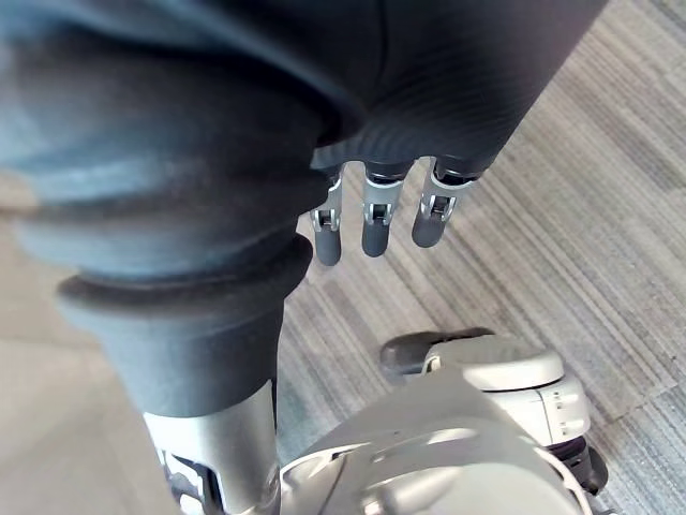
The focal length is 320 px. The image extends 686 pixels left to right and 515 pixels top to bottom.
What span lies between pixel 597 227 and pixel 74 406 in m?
0.72

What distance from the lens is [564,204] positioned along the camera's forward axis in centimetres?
50.2

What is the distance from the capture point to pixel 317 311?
589 millimetres

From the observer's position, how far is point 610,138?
19.37 inches

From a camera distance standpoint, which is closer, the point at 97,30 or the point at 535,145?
the point at 97,30

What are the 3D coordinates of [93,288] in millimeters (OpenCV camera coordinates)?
(-46, 3, 63)

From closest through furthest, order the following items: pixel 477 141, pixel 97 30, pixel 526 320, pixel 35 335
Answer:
pixel 97 30 → pixel 477 141 → pixel 35 335 → pixel 526 320

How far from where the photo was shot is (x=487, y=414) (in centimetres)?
18.4

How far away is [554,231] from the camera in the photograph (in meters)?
0.50

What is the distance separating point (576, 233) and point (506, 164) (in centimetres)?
14.9

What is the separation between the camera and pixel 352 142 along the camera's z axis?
0.09m

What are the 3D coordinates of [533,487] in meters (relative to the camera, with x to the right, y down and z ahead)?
(0.084, 0.091, 0.136)

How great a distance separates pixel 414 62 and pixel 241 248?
4.8 centimetres

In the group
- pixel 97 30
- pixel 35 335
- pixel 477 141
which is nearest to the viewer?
pixel 97 30

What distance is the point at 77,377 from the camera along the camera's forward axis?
361 mm

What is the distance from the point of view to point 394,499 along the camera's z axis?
5.24 inches

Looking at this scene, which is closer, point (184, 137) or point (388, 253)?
point (184, 137)

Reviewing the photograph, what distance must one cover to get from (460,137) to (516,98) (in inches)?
0.61

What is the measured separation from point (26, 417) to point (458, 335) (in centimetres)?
54.5

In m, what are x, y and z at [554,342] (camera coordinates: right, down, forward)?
(0.336, 0.110, 0.495)

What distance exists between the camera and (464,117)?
0.08 m

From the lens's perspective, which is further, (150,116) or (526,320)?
(526,320)

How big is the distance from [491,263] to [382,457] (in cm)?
44.3
